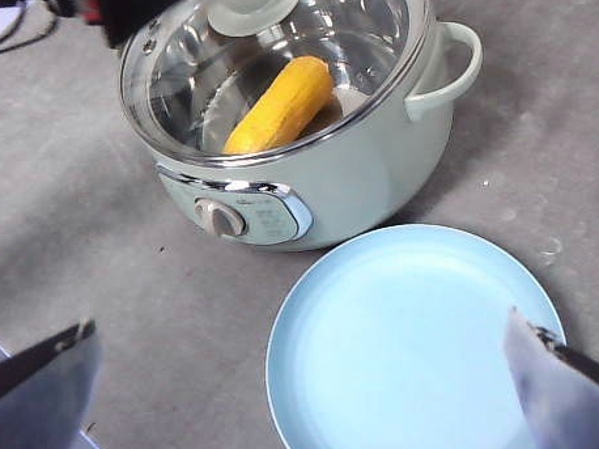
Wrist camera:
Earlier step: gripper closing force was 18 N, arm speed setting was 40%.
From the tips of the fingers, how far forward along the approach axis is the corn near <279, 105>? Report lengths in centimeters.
35 centimetres
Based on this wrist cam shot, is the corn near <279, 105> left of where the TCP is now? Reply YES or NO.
YES
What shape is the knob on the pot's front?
The knob is round.
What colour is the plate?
The plate is light blue.
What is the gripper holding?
The gripper isn't holding anything.
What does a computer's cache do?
A cache keeps frequently used data close by so it can be reached faster.
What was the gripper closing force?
18 N
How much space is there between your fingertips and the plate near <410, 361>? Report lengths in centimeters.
30 centimetres
